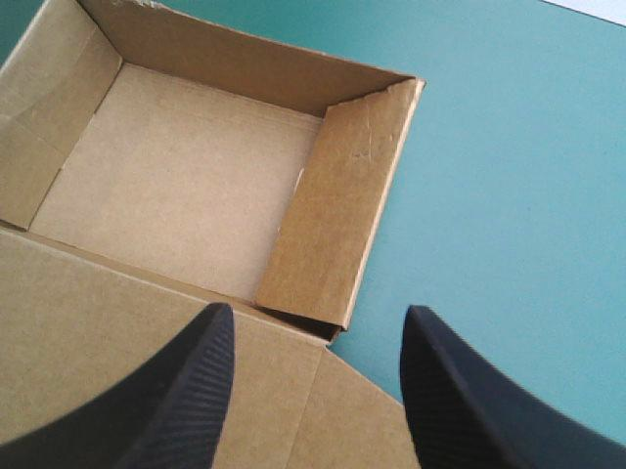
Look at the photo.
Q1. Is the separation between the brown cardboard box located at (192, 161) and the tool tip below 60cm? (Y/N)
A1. Y

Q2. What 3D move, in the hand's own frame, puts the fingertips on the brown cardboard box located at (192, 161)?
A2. left by 10.7cm / down by 3.5cm / forward by 30.6cm

